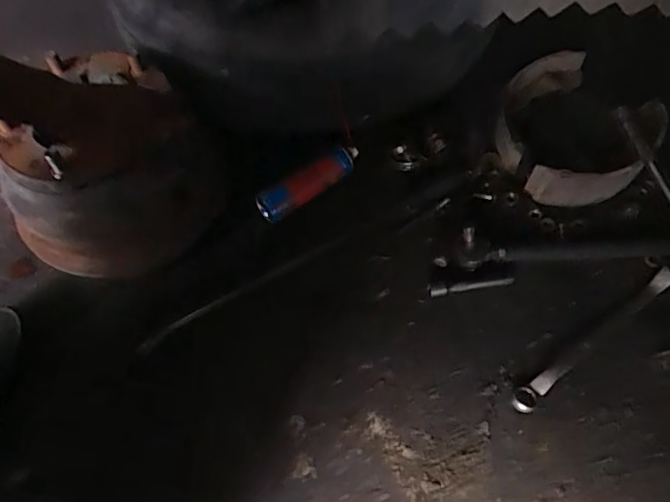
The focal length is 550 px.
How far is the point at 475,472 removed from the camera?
0.663 metres

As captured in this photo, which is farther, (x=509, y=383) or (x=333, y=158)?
(x=333, y=158)

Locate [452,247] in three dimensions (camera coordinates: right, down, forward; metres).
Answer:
(0.172, -0.006, 0.813)

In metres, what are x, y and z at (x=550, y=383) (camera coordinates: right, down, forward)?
(0.275, 0.170, 0.707)

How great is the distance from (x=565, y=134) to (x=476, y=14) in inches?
17.29

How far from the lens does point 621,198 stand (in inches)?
34.01

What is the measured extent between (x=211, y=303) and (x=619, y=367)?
0.553 m

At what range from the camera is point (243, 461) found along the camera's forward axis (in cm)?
70.1

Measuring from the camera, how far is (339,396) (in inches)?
28.75

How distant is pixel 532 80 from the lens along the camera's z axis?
0.976 metres

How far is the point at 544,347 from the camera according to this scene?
74.1 centimetres

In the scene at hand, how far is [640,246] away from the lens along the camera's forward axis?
802 millimetres

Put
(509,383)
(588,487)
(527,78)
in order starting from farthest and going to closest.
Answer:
1. (527,78)
2. (509,383)
3. (588,487)

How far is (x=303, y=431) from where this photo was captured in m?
0.698

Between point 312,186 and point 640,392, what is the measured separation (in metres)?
0.525

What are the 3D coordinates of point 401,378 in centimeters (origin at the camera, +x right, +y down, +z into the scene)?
(8.8, 17.0, 73.4)

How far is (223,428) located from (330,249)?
29.2 centimetres

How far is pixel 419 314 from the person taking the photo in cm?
78.2

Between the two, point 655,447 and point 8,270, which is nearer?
point 655,447

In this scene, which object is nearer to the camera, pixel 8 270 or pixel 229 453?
pixel 229 453

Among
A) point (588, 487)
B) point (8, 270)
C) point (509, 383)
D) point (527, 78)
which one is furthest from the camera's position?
point (527, 78)

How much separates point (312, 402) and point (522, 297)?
32.8 cm

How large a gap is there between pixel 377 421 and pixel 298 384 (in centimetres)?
11.7
